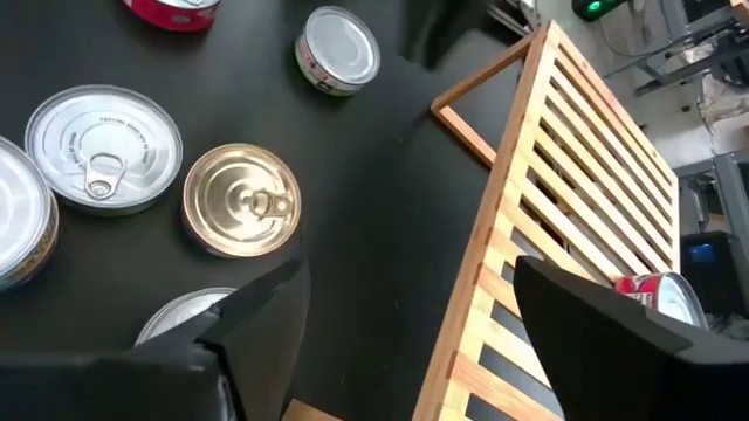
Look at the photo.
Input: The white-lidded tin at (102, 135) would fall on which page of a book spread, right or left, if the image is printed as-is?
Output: Left
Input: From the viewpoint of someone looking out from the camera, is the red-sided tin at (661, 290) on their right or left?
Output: Right
